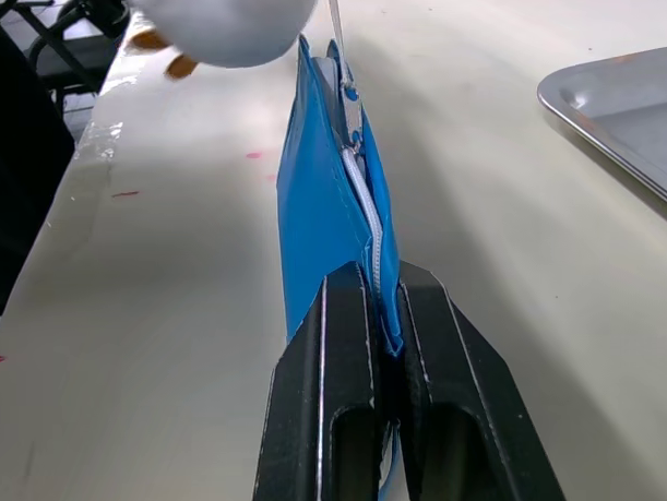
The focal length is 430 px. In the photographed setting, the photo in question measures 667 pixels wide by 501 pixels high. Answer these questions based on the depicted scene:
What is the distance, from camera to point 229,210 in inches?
8.92

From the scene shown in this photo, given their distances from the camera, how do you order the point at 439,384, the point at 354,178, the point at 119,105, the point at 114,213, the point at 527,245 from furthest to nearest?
the point at 119,105, the point at 114,213, the point at 527,245, the point at 354,178, the point at 439,384

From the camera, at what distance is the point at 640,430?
0.130 meters

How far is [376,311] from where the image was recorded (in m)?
0.077

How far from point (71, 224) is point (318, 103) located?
0.549 feet

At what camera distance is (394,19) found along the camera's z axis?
1.464 feet

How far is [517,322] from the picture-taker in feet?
0.525

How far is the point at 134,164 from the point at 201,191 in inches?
2.55

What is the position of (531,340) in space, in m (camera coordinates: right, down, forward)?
(0.070, 0.032, 0.154)

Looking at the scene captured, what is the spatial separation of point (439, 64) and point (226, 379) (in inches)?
11.89

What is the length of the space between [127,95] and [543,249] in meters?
0.340

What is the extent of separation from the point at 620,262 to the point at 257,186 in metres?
0.178

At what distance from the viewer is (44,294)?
194mm

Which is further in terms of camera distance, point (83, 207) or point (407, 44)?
point (407, 44)

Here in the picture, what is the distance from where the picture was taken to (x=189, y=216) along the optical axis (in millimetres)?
225

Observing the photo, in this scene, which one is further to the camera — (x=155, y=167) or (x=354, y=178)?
(x=155, y=167)

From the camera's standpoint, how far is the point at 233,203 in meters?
0.230

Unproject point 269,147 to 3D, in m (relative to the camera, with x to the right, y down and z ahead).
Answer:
(-0.041, -0.065, 0.270)

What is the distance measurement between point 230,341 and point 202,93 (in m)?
0.252

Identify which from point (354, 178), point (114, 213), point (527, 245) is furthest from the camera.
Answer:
point (114, 213)

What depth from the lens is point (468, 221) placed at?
0.203m

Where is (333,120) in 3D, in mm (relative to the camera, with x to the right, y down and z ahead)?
(0, -40, 131)

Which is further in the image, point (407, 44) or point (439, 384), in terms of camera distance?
point (407, 44)
